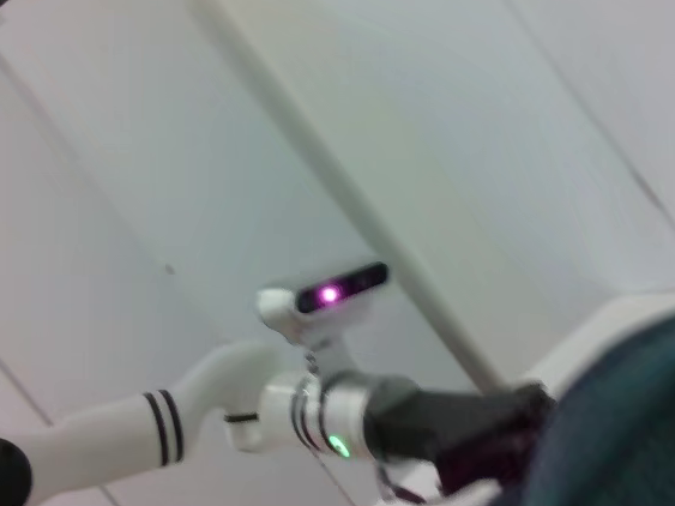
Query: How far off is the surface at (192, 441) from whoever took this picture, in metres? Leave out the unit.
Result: 0.558
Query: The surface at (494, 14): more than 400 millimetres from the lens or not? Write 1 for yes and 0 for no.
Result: 1
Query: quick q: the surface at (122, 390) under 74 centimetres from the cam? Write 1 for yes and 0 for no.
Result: 0
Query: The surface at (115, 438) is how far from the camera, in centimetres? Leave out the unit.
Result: 52.7
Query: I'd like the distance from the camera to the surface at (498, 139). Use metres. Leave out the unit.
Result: 0.885
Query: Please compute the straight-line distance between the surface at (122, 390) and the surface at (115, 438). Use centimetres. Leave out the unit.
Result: 99.0
